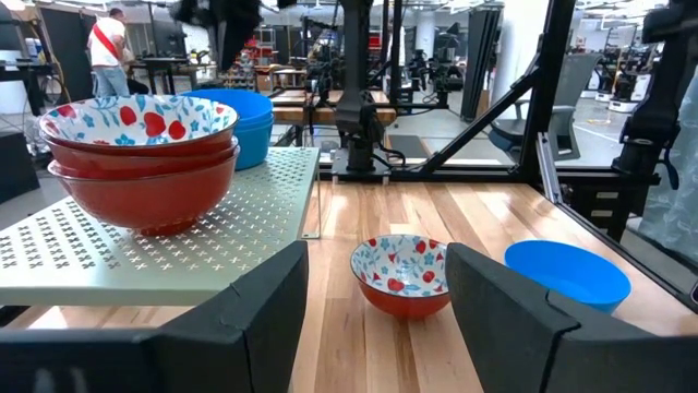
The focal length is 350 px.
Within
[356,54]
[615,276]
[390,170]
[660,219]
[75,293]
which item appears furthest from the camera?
[660,219]

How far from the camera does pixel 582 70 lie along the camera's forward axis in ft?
6.98

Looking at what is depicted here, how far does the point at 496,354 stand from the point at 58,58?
4.73m

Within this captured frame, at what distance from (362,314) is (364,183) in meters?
0.41

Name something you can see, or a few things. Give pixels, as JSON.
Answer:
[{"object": "person", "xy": [107, 49]}]

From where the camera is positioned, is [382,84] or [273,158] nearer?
[273,158]

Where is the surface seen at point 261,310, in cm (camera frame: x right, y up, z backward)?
(-1.6, -2.0, -6.4)

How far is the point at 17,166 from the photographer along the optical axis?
9.753ft

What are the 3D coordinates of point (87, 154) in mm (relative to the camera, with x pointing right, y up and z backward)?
(-150, 26, -199)

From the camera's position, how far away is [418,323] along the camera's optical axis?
1.210ft

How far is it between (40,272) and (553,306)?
0.27 metres

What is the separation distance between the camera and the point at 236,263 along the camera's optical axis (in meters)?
0.22

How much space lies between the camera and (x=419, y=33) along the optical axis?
14.085 ft

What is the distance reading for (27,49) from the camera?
11.691 ft

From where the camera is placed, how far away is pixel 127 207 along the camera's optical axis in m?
0.22

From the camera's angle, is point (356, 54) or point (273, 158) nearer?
point (273, 158)

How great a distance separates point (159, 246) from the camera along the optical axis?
0.798 ft

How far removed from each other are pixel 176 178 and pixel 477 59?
3502 millimetres
